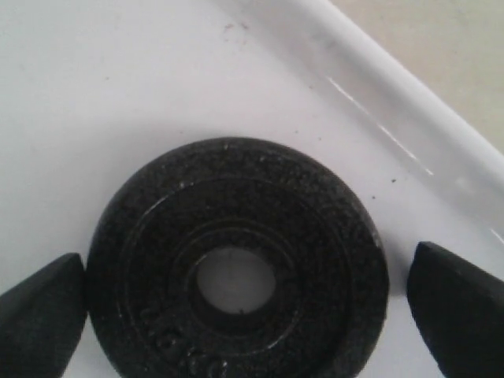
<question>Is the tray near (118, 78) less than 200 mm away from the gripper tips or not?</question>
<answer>yep</answer>
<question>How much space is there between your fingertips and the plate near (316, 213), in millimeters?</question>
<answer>29</answer>
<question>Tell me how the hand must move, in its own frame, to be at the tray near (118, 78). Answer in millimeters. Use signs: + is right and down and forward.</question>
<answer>[-43, -58, 27]</answer>
